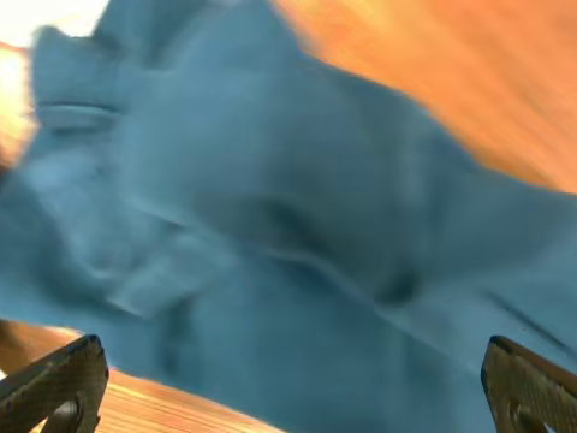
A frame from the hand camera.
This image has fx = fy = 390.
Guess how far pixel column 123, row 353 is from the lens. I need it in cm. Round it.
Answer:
16
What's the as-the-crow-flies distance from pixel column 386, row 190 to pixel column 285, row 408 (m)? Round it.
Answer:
0.12
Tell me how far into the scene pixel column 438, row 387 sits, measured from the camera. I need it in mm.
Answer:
221
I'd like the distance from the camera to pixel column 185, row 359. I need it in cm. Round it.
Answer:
18
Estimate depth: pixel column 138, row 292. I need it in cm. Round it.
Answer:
15
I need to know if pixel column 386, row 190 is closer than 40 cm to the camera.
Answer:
Yes.
